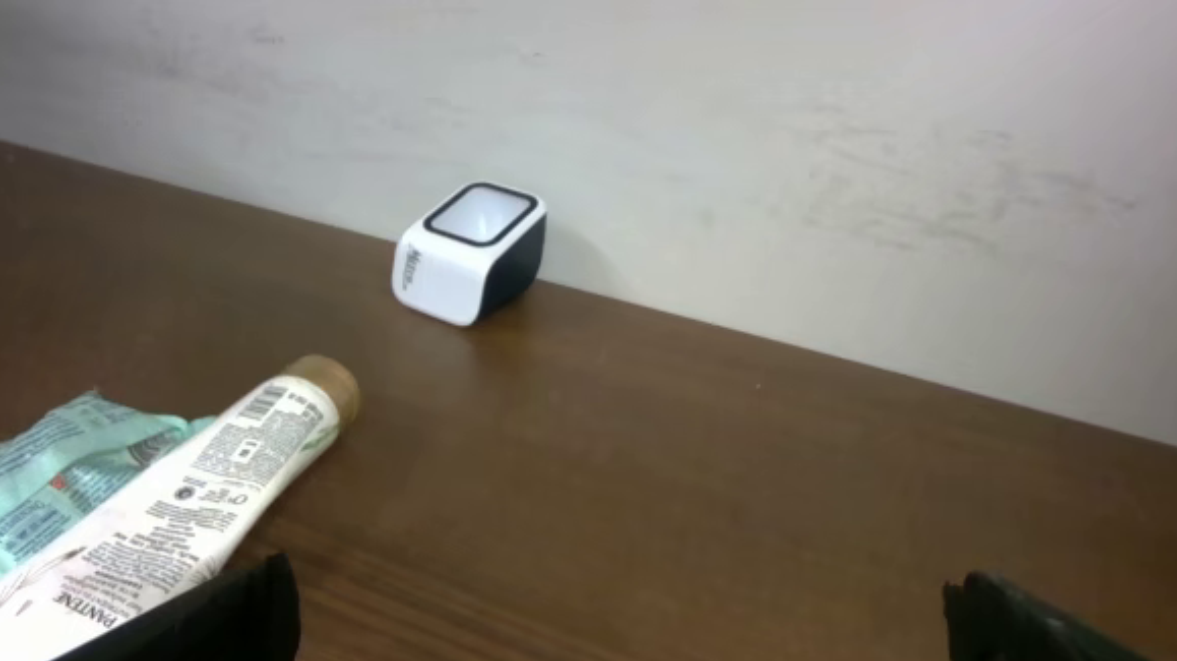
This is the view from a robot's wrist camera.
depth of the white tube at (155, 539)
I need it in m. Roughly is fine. It's about 0.27 metres away.
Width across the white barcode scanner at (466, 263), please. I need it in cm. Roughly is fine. 10 centimetres, roughly.
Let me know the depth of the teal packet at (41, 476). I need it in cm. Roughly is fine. Maybe 27 centimetres.
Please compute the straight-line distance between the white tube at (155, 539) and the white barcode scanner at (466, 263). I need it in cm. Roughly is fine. Best guess: 31 centimetres.
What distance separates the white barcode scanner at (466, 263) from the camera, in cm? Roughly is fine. It's about 53 centimetres away.
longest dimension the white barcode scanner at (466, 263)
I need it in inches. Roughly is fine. Somewhere around 6 inches.
